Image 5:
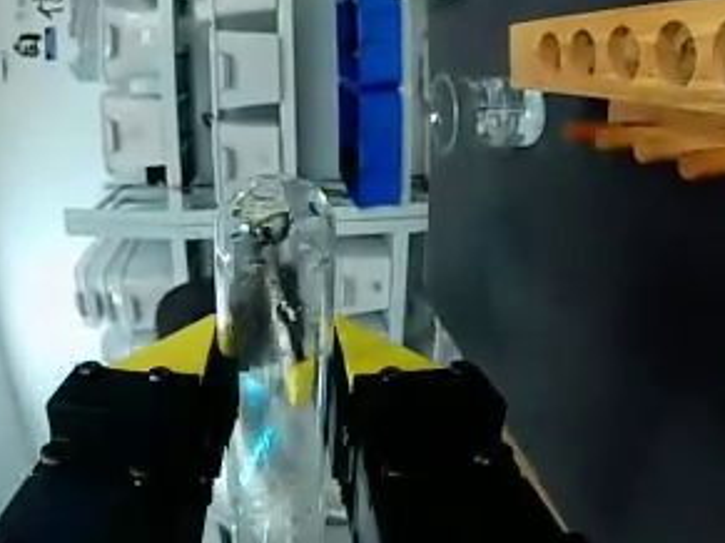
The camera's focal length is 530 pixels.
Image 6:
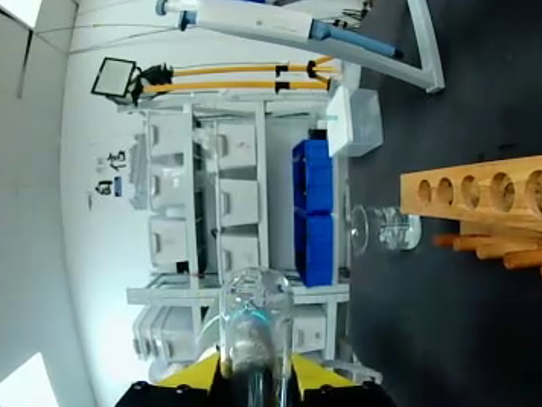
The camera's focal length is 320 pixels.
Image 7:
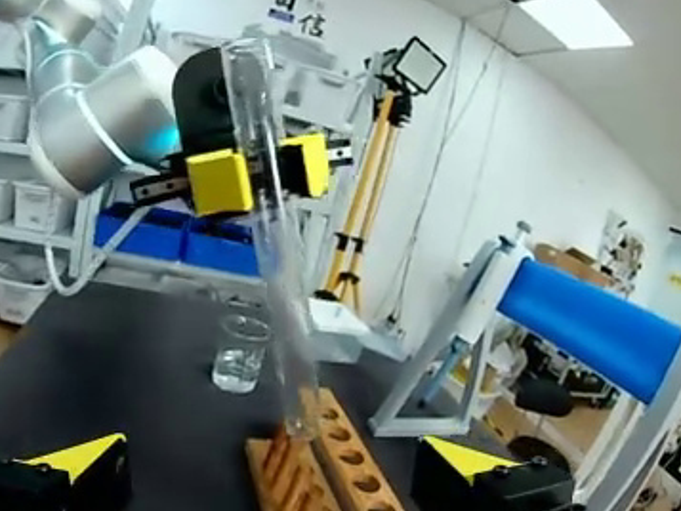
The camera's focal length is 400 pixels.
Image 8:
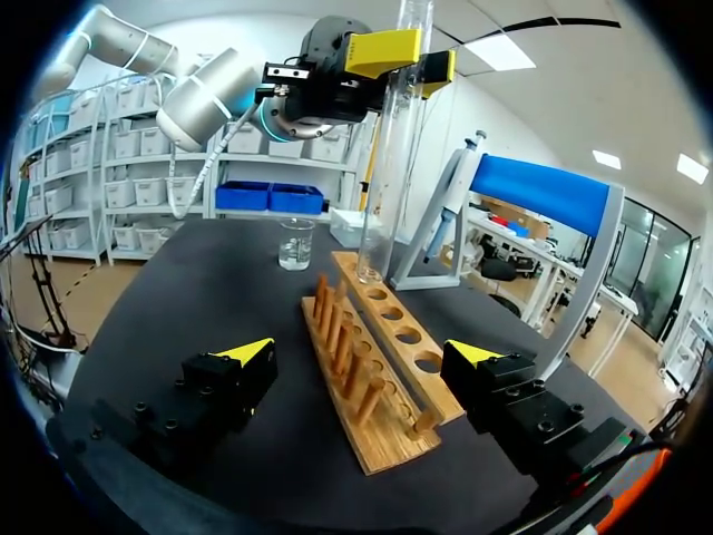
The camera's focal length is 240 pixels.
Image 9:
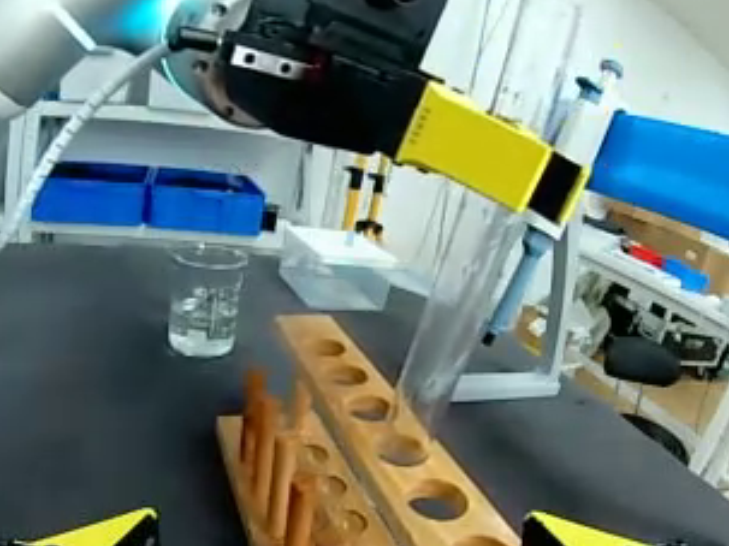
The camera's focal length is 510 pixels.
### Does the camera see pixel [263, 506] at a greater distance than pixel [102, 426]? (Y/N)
N

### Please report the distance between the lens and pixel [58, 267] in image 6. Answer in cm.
About 220.9 cm from the camera.

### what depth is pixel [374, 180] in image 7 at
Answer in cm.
About 222.9 cm from the camera.

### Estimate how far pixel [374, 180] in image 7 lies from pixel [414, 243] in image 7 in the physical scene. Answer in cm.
Close to 79.4 cm.

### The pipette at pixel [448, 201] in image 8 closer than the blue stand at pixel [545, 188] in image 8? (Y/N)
N

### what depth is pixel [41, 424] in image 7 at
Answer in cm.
It's 28.3 cm away.

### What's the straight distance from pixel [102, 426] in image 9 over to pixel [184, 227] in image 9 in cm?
The distance is about 151.1 cm.

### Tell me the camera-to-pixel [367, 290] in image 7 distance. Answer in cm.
279.9 cm or so.

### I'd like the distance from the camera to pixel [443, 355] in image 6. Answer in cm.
I'd say 30.9 cm.

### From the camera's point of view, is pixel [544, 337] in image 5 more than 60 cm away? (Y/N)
N

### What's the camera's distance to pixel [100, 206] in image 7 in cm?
167.6 cm.

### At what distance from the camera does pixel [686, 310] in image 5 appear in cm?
It's 25.7 cm away.

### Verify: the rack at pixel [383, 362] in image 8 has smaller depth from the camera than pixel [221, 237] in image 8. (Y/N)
Y

